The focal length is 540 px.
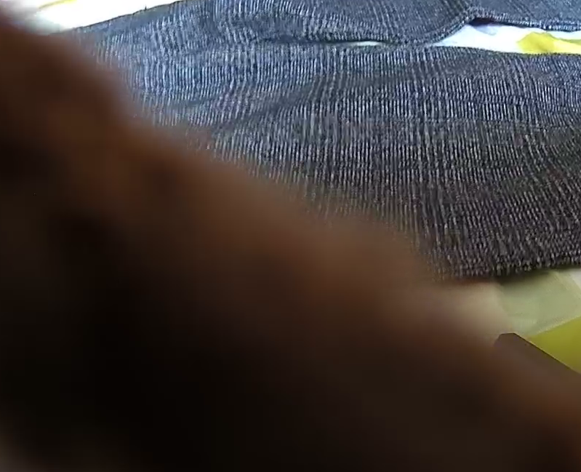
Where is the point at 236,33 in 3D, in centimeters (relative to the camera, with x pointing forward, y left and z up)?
(33.4, 3.6, 13.0)

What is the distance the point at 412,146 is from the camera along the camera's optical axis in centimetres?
25.1

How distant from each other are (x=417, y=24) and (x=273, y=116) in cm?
13.4

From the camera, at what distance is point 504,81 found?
275 mm

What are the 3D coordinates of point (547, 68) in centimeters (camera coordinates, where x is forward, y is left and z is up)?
(28.3, -15.1, 9.7)

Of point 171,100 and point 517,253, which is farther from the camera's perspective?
point 171,100

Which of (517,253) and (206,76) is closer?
(517,253)

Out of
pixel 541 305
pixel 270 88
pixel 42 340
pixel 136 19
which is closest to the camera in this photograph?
pixel 42 340

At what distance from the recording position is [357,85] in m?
0.290

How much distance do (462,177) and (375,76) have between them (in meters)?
0.094

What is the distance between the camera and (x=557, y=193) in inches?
8.34

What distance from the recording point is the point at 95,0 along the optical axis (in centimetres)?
56.6

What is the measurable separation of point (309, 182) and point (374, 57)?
0.112 meters

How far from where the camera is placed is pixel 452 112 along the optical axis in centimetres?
26.4

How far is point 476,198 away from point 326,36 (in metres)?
0.164

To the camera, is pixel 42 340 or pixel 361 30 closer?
pixel 42 340

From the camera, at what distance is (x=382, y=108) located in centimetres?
27.3

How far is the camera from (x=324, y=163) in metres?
0.251

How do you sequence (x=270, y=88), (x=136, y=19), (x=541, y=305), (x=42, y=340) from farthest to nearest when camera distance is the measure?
(x=136, y=19), (x=270, y=88), (x=541, y=305), (x=42, y=340)

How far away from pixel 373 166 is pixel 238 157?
2.57 inches

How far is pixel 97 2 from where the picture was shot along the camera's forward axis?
560 mm

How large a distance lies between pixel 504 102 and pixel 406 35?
3.61 inches

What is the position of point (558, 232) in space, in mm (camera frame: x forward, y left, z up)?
(194, -104, 1)
